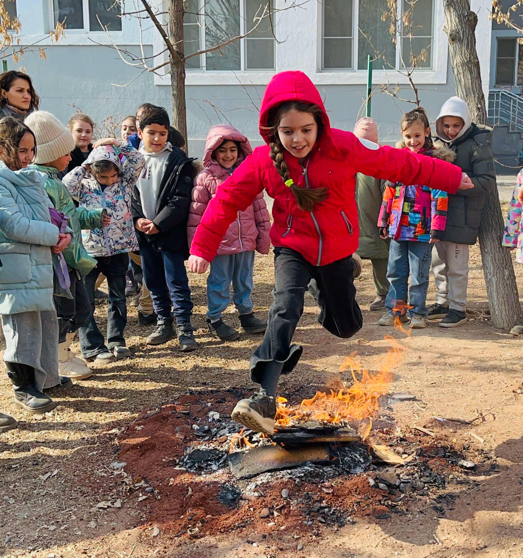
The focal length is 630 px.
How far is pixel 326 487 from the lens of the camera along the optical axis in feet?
11.1

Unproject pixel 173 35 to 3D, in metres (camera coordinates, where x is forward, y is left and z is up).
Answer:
(7.44, 1.04, 2.87)

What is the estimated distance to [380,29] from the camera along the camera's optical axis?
1510 cm

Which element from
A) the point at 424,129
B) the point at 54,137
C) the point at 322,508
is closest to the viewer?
the point at 322,508

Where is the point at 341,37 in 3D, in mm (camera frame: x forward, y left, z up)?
(15211, -1933, 5831)

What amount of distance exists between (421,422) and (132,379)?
237 centimetres

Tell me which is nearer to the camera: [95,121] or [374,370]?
[374,370]

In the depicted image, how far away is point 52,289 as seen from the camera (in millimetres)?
4574

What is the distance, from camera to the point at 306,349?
5.88 metres

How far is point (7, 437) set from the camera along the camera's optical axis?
4234mm

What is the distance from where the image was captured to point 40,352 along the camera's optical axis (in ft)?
15.1

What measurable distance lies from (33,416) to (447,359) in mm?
3391

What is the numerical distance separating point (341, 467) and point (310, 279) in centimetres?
115

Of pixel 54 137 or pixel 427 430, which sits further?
pixel 54 137

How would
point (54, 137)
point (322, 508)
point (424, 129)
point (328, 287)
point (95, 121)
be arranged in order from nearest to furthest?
point (322, 508), point (328, 287), point (54, 137), point (424, 129), point (95, 121)

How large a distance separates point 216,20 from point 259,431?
13.5 metres

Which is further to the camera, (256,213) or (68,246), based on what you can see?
(256,213)

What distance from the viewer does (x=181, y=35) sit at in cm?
746

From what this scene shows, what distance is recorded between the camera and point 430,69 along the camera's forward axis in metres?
15.1

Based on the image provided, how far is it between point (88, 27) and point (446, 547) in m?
14.9

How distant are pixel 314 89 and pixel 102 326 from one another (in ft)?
12.8

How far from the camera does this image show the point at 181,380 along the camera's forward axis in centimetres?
519

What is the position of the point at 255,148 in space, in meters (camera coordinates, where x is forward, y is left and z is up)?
(3.90, 0.03, 0.81)
